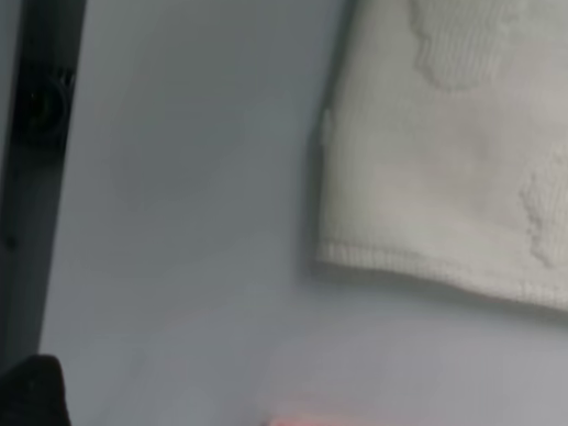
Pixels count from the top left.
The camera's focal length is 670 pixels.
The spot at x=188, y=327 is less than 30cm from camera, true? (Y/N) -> Y
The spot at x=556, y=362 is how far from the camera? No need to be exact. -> Maybe 21cm.
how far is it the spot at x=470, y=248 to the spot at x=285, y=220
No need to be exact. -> Around 6cm.
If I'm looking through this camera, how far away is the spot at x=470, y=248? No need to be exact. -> Looks like 20cm.
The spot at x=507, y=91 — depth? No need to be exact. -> 19cm from the camera.
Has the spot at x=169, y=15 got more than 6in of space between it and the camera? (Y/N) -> Y
